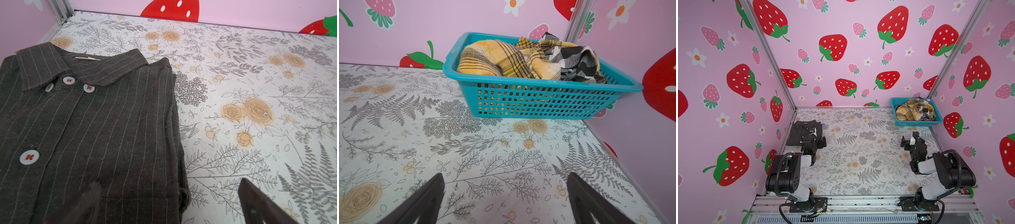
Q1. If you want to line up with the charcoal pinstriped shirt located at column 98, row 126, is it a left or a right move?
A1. left

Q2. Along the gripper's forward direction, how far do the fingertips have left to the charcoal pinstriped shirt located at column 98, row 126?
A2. 5.5 cm

